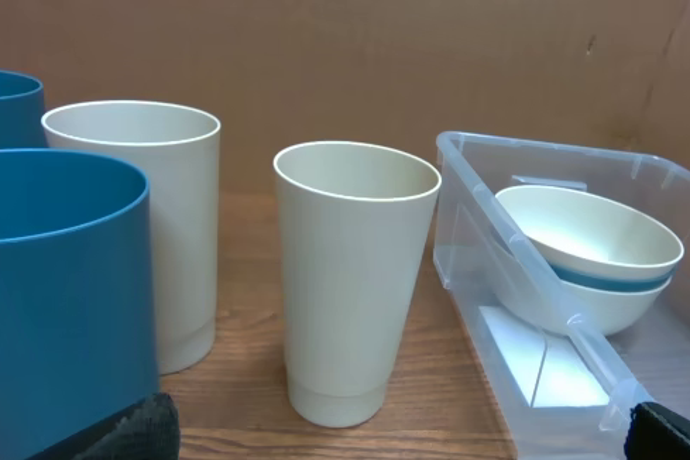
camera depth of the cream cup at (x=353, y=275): 23.2cm.
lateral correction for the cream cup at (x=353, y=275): Left: 2.6cm.
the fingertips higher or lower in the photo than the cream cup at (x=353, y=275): Lower.
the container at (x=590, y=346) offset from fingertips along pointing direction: 9.0cm.
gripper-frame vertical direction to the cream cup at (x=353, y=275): Down.
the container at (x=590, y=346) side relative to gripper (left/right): Right.
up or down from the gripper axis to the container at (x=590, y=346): Down.
